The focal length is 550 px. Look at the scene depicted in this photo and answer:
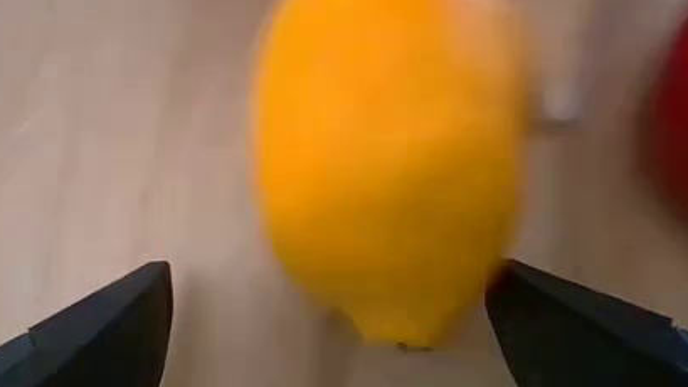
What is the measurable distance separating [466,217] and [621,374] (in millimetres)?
28

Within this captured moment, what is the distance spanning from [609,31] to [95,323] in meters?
0.138

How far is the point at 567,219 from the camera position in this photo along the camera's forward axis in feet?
0.433

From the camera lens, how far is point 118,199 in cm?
12.2

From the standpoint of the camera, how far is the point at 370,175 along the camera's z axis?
7.9 centimetres

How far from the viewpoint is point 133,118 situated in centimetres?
12.7

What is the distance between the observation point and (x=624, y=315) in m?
0.083

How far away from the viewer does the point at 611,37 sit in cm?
14.5

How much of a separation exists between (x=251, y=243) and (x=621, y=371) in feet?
0.248

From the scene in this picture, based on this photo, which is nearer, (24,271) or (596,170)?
(24,271)

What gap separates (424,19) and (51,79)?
0.311 ft

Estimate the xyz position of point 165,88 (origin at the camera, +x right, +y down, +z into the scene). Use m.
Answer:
(-0.044, -0.026, 0.129)

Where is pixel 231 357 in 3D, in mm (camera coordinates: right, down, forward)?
(-25, 36, 116)

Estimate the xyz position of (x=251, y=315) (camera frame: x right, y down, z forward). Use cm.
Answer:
(-2.1, 2.7, 11.9)

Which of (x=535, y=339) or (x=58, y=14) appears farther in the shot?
(x=58, y=14)

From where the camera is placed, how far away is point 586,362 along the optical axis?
79 millimetres

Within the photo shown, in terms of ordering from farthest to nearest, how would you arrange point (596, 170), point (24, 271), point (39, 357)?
point (596, 170) > point (24, 271) > point (39, 357)

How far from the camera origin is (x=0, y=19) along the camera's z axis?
0.129 meters

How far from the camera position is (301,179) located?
8.3 cm

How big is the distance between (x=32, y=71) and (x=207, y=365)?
0.084 metres

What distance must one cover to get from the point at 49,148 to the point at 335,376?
0.085 m

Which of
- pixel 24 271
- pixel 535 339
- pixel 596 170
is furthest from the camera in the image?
pixel 596 170

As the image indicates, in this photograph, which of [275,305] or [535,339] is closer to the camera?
[535,339]
